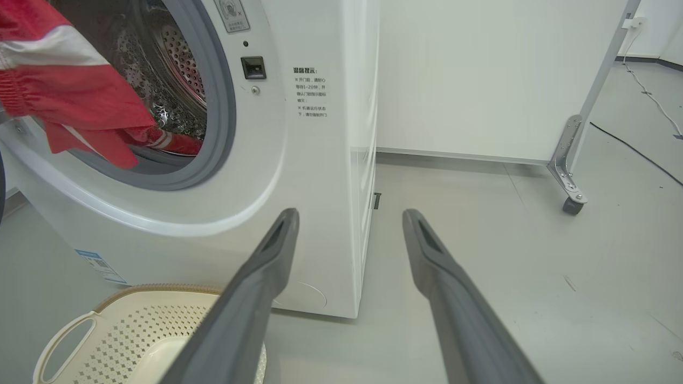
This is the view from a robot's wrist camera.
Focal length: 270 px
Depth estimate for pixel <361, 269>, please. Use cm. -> Somewhere near 49.3 centimeters.
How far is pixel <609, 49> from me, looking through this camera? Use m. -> Around 0.594 meters.
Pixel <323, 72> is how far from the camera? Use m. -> Somewhere near 0.225 meters.
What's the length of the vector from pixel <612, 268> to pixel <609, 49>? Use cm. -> roughly 51.3 centimeters
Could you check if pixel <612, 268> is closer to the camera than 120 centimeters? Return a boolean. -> True
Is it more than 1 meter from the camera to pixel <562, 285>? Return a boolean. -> False
